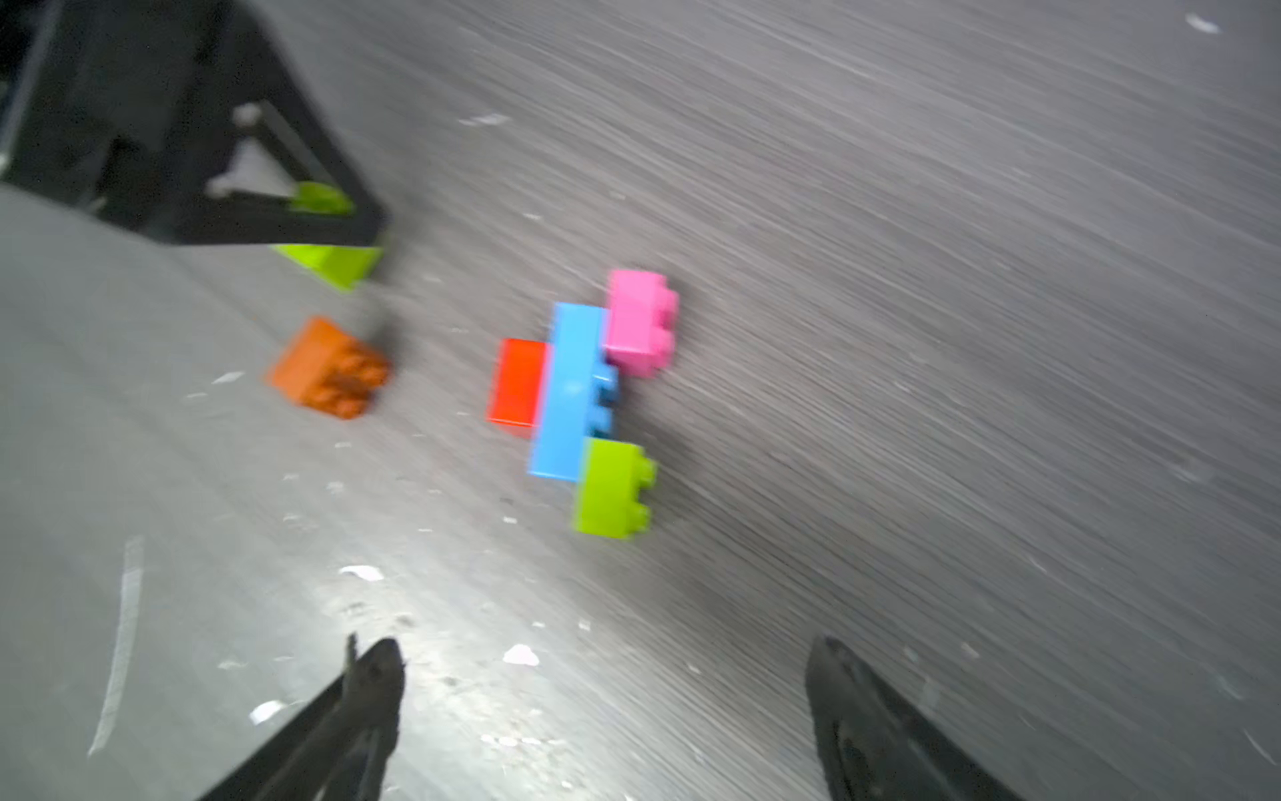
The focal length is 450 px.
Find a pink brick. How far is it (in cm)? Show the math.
Pixel: (642, 302)
Endpoints: (608, 321), (673, 326)
Apparent span = sqrt((673 - 608)^2 + (326 - 321)^2) = 65 px
Real span ≈ 2.6 cm
Distance = focal length * real span / apparent span = 450 * 2.6 / 65 = 18.0 cm
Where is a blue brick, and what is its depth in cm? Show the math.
Pixel: (580, 382)
Endpoints: (565, 479), (591, 306)
Apparent span = sqrt((591 - 565)^2 + (479 - 306)^2) = 175 px
Real span ≈ 6.1 cm
Distance = focal length * real span / apparent span = 450 * 6.1 / 175 = 15.7 cm
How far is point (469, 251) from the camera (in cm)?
21.9
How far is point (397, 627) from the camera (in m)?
0.183
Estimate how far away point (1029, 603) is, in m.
0.165
